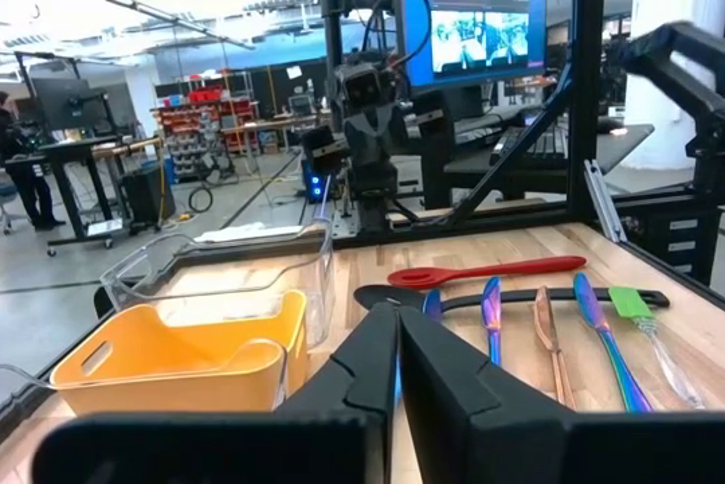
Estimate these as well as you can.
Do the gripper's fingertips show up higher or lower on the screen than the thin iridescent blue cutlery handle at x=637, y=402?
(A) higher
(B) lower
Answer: A
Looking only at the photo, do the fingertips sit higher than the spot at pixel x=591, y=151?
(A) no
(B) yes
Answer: A
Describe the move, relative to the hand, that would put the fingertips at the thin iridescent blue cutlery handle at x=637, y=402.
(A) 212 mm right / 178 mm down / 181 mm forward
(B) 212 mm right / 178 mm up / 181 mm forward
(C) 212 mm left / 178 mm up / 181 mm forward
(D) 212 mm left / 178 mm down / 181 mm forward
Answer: A
